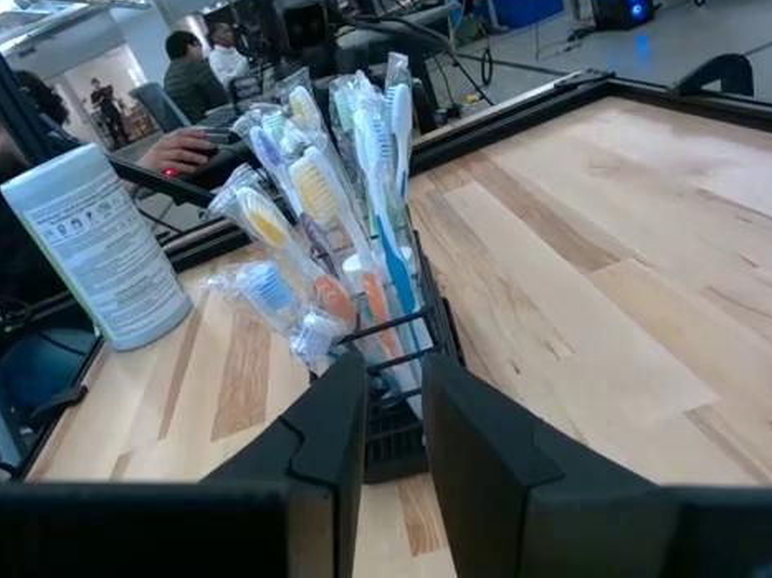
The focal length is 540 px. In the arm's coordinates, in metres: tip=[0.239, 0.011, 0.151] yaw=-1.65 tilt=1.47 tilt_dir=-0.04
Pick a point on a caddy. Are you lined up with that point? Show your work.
Caddy: pixel (367, 341)
Spot straight below the gripper: below the image
Gap right in the image ~ -0.026 m
Gap up in the image ~ 0.123 m
Image right, in the arm's axes = (cos(yaw), sin(yaw)) = (cos(-1.65), sin(-1.65)) = (-0.079, -0.997)
Image up, in the arm's axes = (-sin(yaw), cos(yaw)) = (0.997, -0.079)
Move = gap right * image right + gap up * image up = -0.026 * (-0.079, -0.997) + 0.123 * (0.997, -0.079) = (0.125, 0.016) m
Goal = tip + move = (0.239, 0.011) + (0.125, 0.016) = (0.364, 0.027) m
Distance to move = sqrt(0.125**2 + 0.016**2) = 0.126 m
Lined up (within 0.02 m)? 0.126 >= 0.02, so no
